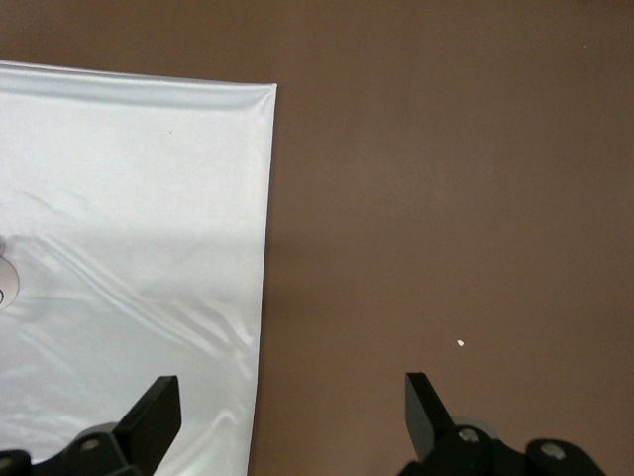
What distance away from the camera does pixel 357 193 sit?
1.818 ft

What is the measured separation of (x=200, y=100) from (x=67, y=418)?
50.7 centimetres

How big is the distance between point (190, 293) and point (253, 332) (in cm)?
10.7

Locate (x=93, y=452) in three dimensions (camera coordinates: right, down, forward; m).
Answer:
(-0.059, 0.056, 0.099)

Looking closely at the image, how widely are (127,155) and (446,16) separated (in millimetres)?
486

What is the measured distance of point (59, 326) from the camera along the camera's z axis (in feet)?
1.823

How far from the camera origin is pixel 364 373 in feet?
1.893

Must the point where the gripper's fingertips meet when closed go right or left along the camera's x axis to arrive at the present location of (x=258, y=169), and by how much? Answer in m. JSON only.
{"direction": "left", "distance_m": 0.076}

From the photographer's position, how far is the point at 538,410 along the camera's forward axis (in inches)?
22.86

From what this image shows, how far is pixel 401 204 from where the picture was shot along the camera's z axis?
55.5 centimetres

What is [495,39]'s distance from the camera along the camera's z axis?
1.744ft

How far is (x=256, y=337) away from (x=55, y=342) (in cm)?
29.4

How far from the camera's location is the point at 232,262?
548 mm

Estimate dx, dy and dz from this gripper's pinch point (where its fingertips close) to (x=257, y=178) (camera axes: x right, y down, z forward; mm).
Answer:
(-77, -146, 377)

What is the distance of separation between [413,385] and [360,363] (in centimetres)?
46.0

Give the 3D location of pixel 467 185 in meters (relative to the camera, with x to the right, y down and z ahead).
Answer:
(0.212, -0.077, 0.549)

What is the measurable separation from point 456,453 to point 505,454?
0.055 feet

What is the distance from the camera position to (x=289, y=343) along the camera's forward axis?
0.578 metres

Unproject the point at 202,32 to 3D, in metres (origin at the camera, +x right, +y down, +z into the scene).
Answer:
(-0.162, -0.286, 0.525)

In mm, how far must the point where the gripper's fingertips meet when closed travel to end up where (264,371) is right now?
451

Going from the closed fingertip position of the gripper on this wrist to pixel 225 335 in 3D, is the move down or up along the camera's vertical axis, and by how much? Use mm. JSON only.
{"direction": "down", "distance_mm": 80}

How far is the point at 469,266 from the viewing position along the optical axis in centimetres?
56.1
